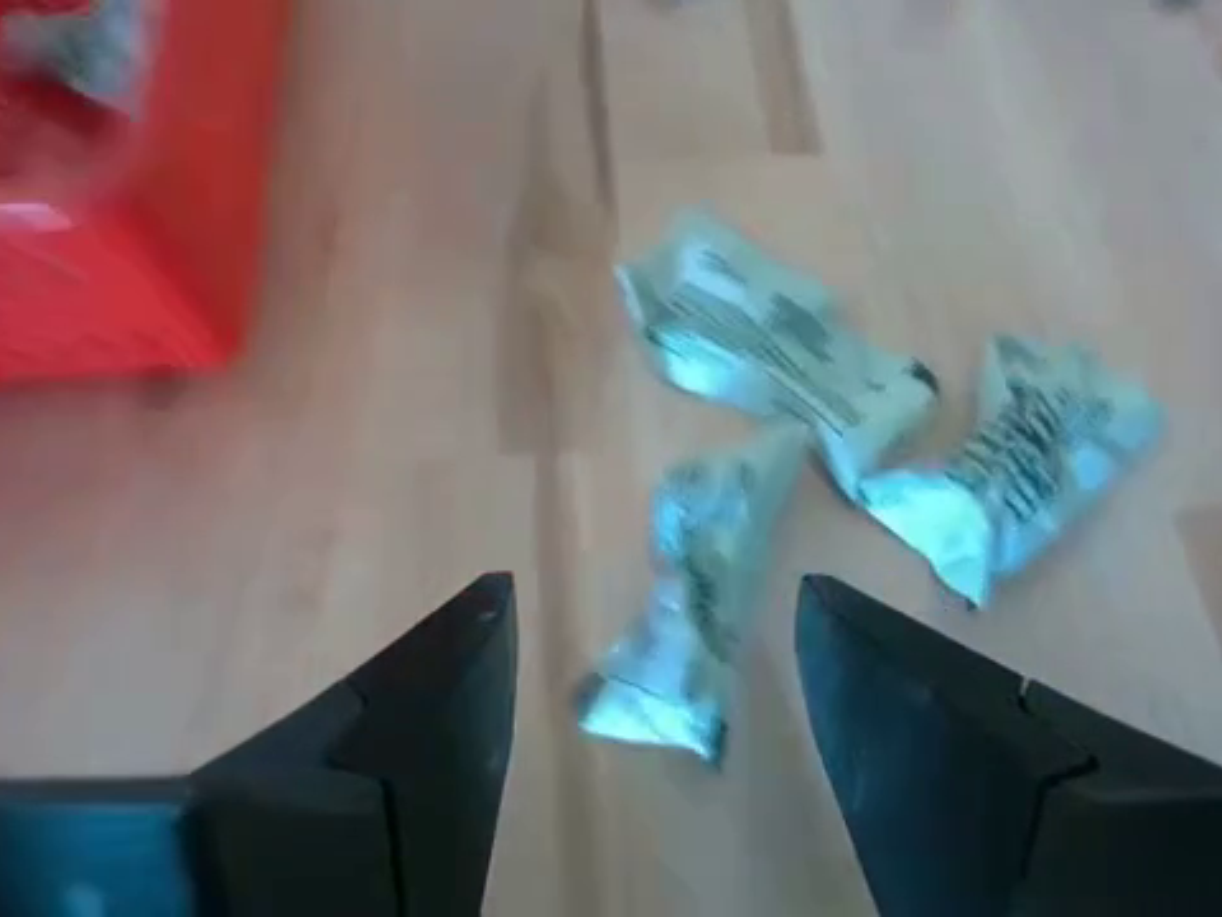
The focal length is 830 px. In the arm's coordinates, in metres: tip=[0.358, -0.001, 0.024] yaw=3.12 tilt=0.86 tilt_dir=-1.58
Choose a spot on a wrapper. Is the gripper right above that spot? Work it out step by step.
Wrapper: pixel (976, 510)
Spot straight below the gripper: (655, 645)
Offset right in the image ≈ 0.049 m
Offset up in the image ≈ 0.017 m
Image right, in the arm's axes = (cos(yaw), sin(yaw)) = (cos(3.12), sin(3.12)) = (-1.000, 0.022)
Image up, in the arm's axes = (-sin(yaw), cos(yaw)) = (-0.022, -1.000)
Move = offset right × image right + offset up × image up = 0.049 × (-1.000, 0.022) + 0.017 × (-0.022, -1.000) = (-0.049, -0.016) m
Goal = tip + move = (0.358, -0.001) + (-0.049, -0.016) = (0.309, -0.017) m
Length of the move = √((-0.049)² + (-0.016)²) = 0.052 m
Lined up (within 0.02 m)? 0.052 ≥ 0.02, so no
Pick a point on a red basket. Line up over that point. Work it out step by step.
Red basket: pixel (14, 230)
Spot straight below the gripper: (655, 645)
Offset right in the image ≈ -0.075 m
Offset up in the image ≈ 0.031 m
Image right, in the arm's axes = (cos(yaw), sin(yaw)) = (cos(3.12), sin(3.12)) = (-1.000, 0.022)
Image up, in the arm's axes = (-sin(yaw), cos(yaw)) = (-0.022, -1.000)
Move = offset right × image right + offset up × image up = -0.075 × (-1.000, 0.022) + 0.031 × (-0.022, -1.000) = (0.074, -0.033) m
Goal = tip + move = (0.358, -0.001) + (0.074, -0.033) = (0.432, -0.034) m
Length of the move = √(0.074² + (-0.033)²) = 0.081 m
Lined up before moving (within 0.02 m)? 0.081 ≥ 0.02, so no
